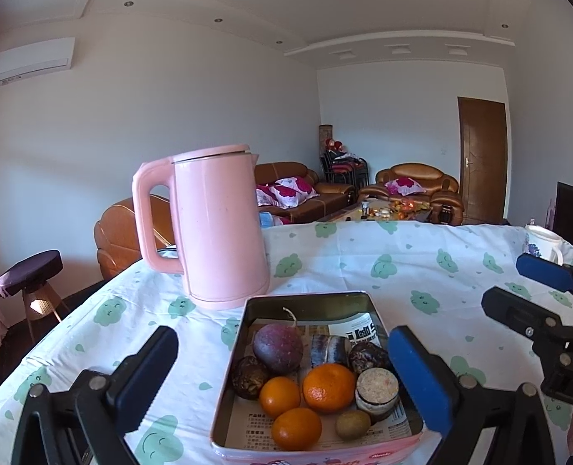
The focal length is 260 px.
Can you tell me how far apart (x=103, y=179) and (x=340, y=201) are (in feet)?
9.115

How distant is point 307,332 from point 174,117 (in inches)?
107.91

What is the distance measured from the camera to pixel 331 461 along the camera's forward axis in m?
0.113

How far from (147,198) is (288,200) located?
251.3 centimetres

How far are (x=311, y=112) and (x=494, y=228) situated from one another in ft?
14.748

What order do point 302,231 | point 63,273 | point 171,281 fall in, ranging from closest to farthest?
point 171,281, point 302,231, point 63,273

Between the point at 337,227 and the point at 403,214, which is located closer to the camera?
the point at 337,227

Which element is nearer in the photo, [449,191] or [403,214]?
[403,214]

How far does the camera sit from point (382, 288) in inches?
15.00

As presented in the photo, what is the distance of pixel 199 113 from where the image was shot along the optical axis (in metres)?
2.582

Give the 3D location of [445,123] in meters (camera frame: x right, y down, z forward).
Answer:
(2.643, -1.890, 3.370)

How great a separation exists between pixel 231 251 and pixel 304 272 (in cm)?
15.2

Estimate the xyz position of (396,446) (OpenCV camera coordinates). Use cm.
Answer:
(7.3, 13.6, 10.9)

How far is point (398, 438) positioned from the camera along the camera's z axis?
0.140m

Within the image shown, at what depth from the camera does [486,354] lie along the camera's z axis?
8.09 inches

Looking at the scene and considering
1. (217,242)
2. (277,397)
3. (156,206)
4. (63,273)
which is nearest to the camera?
(277,397)

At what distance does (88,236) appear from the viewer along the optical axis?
5.788ft

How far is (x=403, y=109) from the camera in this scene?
3.712 meters

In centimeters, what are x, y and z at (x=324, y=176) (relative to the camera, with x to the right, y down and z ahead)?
(68.1, -102.9, 451.9)

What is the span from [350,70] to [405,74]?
1.056 m

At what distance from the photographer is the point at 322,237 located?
49.5 centimetres

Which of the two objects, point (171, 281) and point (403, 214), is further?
point (403, 214)

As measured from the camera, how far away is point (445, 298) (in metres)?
0.331
